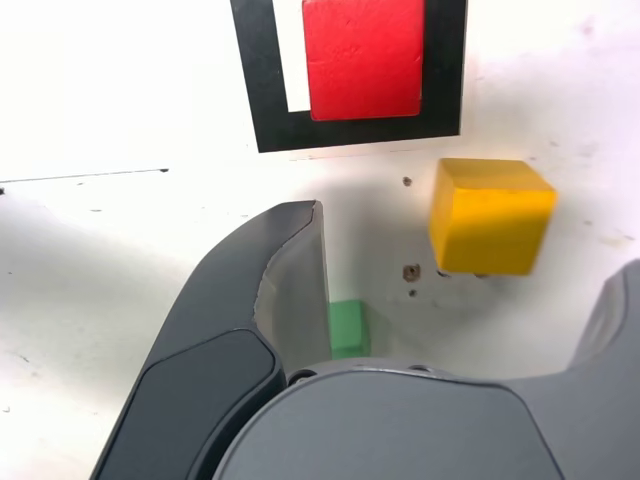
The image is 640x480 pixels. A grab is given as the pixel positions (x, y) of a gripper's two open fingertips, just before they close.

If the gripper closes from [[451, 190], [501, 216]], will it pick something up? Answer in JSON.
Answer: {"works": false, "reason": "too_narrow"}

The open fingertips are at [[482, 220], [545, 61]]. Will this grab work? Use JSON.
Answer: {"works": false, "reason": "finger_hits_object"}

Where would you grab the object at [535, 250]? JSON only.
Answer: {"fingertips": [[411, 257], [554, 144]]}

